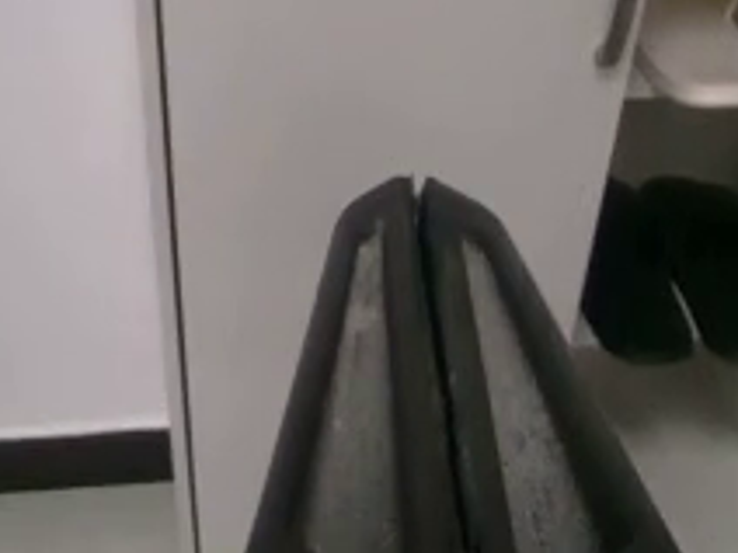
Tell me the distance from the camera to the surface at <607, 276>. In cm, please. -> 78.9
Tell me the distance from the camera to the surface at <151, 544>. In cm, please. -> 101.3
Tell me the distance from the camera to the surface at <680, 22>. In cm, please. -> 66.8
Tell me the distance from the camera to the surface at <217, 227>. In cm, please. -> 57.0
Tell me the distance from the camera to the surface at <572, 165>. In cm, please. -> 58.9
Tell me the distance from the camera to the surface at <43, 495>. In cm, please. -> 104.1
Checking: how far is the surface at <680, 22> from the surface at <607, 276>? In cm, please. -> 19.1
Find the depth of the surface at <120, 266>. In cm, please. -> 91.1
